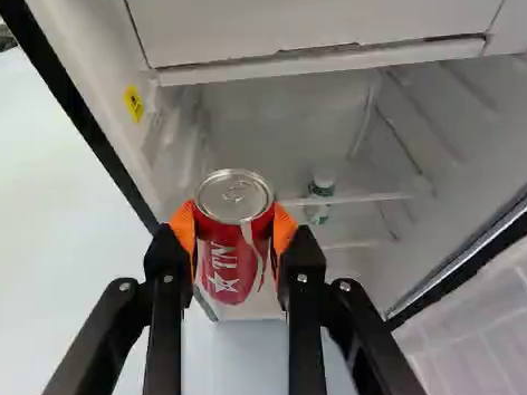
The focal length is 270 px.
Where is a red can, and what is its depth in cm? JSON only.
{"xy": [235, 198], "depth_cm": 19.8}
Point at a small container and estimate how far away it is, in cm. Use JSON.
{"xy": [322, 185], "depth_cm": 51.5}
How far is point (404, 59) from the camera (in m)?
0.273
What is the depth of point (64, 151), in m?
1.238
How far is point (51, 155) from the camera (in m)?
1.224
